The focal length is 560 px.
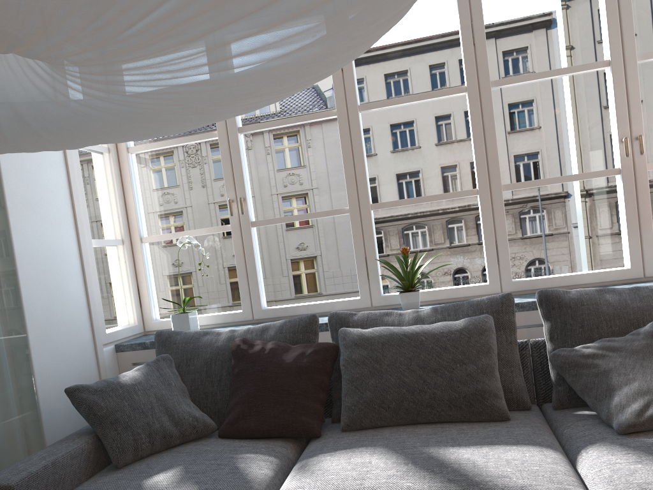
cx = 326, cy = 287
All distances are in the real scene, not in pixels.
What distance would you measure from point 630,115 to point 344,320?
1.74 m

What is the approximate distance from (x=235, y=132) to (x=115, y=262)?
36.0m

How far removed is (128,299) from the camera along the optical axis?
67.7 feet

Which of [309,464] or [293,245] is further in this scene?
[293,245]

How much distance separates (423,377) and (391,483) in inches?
22.9

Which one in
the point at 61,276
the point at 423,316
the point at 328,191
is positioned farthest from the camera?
the point at 328,191

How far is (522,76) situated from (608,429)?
1811 millimetres

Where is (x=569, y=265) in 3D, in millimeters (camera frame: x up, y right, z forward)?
(2035, 22180, 51414)

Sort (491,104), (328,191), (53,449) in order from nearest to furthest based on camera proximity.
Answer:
(53,449)
(491,104)
(328,191)

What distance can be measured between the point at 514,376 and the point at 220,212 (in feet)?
203

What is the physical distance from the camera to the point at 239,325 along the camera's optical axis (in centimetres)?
320

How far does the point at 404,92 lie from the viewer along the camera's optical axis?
5645cm

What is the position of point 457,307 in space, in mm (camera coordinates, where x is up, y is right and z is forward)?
(-86, 573, 2464)

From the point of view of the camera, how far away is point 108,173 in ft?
66.5

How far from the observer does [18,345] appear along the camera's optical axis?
94.0 inches

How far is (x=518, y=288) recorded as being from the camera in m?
2.94

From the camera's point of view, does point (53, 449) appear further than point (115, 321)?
No

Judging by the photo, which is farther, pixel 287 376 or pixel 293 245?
pixel 293 245

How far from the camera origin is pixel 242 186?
318 centimetres

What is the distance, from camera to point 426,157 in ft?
186

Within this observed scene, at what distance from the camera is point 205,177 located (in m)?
62.2

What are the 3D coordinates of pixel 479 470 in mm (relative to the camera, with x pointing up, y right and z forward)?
(-564, 473, 1738)

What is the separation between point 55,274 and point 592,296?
2403 millimetres
